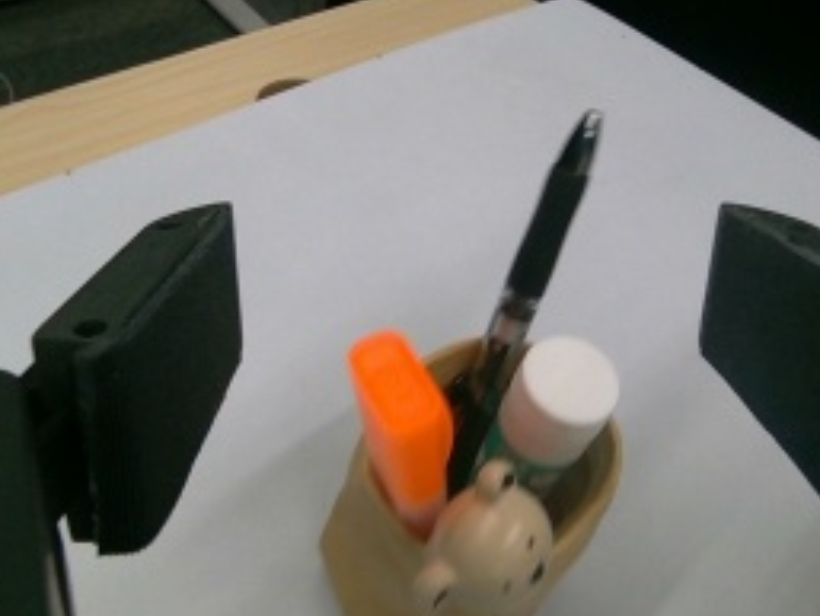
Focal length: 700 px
Operator: To start with the leftmost of the two items in the image, which should the arm pick up, the orange highlighter at pixel (x=397, y=419) or the white-capped glue stick at pixel (x=559, y=394)?
Robot: The orange highlighter
Operator: Which side of the orange highlighter at pixel (x=397, y=419), right or left from the camera's view, is nearer to the white-capped glue stick at pixel (x=559, y=394) for a hand to reach in?
Robot: Right
